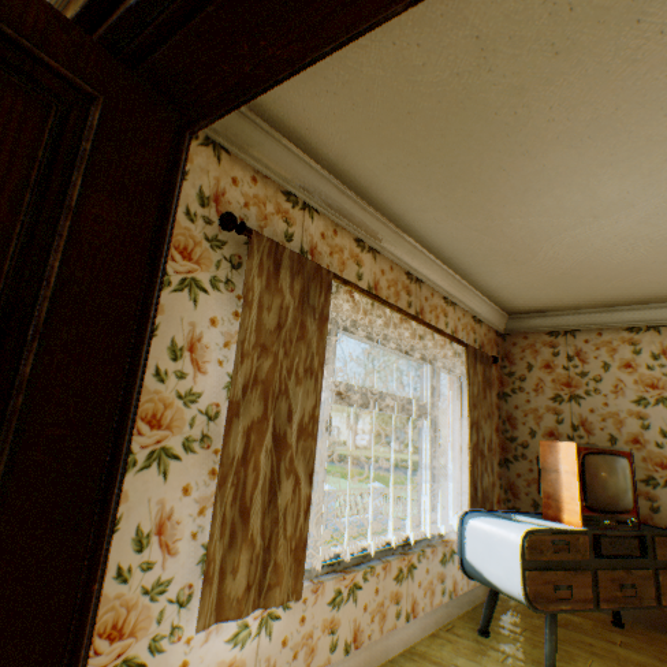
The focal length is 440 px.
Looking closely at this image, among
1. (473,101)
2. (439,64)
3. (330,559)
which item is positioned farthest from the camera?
(330,559)

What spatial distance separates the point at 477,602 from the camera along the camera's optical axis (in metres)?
4.68

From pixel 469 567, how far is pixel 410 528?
26.2 meters

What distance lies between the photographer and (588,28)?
1.78 meters

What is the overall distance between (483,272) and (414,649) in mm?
3296

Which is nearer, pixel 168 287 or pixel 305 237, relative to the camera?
pixel 168 287

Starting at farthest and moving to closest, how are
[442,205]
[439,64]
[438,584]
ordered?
[438,584]
[442,205]
[439,64]

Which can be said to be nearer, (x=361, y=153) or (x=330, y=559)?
(x=361, y=153)

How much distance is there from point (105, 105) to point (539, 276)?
14.7 ft

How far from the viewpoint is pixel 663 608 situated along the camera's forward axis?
4642mm

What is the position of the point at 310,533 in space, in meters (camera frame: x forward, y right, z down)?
(2.87, -0.15, 1.25)

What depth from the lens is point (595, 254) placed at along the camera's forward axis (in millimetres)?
3939

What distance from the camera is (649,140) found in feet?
7.98

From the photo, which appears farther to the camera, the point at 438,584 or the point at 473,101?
the point at 438,584

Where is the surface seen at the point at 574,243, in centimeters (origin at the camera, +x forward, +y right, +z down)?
(375, 201, -77)

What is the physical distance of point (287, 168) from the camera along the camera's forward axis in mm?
2670

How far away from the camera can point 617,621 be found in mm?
4558

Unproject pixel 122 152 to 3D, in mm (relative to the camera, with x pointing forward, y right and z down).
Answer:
(897, -461, -396)

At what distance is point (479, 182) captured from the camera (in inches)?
116

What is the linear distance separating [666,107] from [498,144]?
77 cm

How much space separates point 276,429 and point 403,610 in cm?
211

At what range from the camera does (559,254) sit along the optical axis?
3.99 meters

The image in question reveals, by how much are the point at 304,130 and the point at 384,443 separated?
69335 mm
